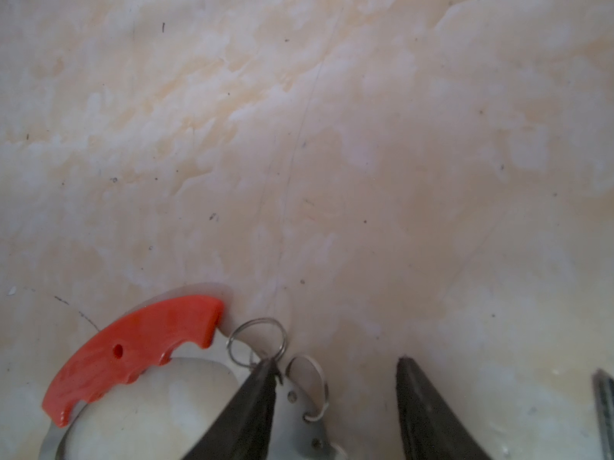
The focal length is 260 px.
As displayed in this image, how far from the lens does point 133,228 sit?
15.8cm

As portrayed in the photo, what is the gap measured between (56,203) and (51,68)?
0.10 metres

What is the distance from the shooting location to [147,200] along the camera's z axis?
15.7 centimetres

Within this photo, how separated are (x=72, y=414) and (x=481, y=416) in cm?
19.5

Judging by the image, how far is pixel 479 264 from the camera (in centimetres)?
9.0

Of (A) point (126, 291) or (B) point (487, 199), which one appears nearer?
(B) point (487, 199)

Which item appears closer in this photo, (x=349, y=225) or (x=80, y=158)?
(x=349, y=225)

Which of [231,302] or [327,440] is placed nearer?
[327,440]

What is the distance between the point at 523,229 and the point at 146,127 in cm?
20.0

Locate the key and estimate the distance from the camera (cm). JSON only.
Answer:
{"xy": [609, 410], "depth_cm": 7.1}

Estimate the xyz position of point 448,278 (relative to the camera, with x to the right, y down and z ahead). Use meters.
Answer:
(0.054, 0.017, 0.093)

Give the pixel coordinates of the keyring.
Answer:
(325,386)

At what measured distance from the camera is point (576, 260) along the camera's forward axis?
3.10 inches

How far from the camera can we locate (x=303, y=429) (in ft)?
0.35

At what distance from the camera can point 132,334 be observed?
0.14 metres

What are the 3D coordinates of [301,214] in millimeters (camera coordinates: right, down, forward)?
(-2, -7, 120)

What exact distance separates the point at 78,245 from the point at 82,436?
9.7cm

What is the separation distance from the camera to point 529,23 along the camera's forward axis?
0.309 feet

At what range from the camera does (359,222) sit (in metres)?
0.11
